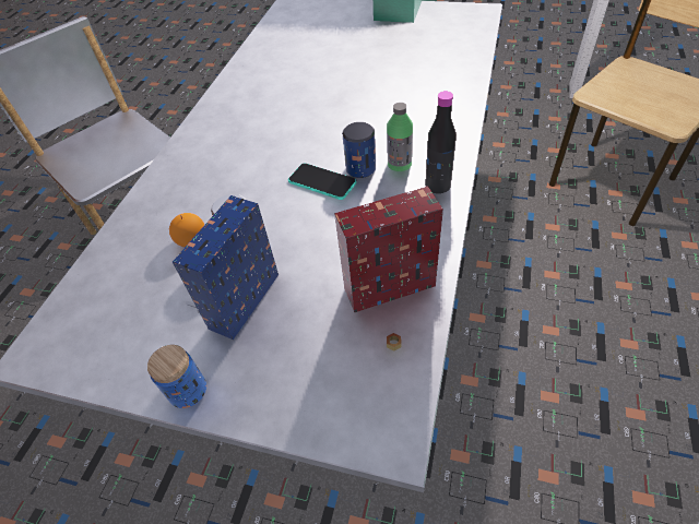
Measured from the camera, the box located at (228, 266) is 33.3 inches away.
The camera sees the jar located at (177, 376) at a depth of 30.7 inches.
Of the bottle located at (400, 139) and the spot at pixel (492, 19), the camera is farther from the spot at pixel (492, 19).
